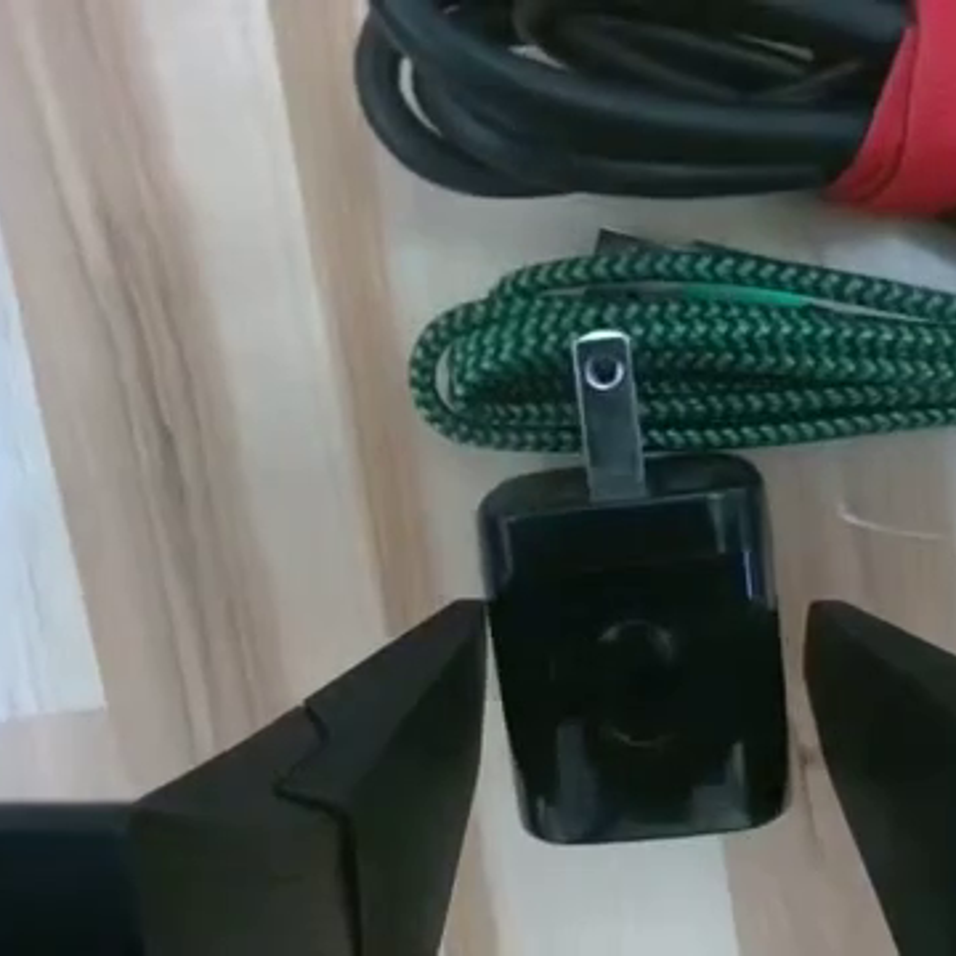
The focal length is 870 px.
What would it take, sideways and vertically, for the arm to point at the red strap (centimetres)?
right 2.7 centimeters, up 6.3 centimeters
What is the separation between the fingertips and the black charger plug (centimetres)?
1.6 centimeters
